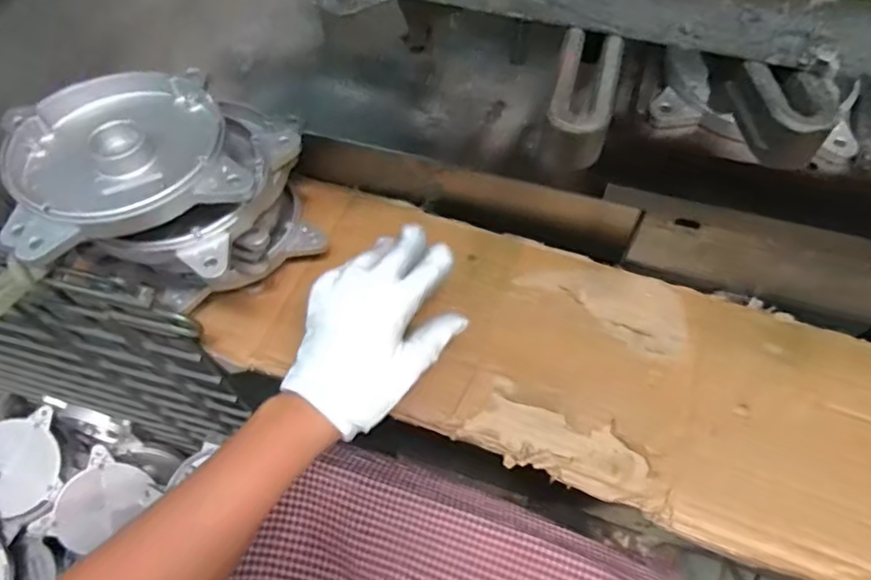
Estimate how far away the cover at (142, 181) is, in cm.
41.1
